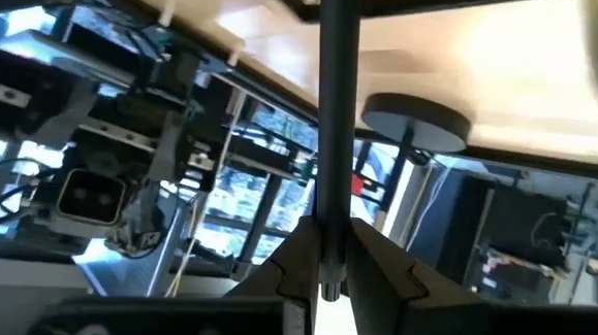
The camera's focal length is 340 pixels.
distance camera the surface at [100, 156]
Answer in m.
I'd say 0.282 m.

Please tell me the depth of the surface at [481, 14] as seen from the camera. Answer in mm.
I'd estimate 233 mm.

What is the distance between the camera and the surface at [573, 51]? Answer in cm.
It's about 23.4 cm away.

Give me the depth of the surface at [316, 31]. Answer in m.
Estimated at 0.345 m.

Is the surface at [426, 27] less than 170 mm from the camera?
No

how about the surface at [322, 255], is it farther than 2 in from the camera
Yes

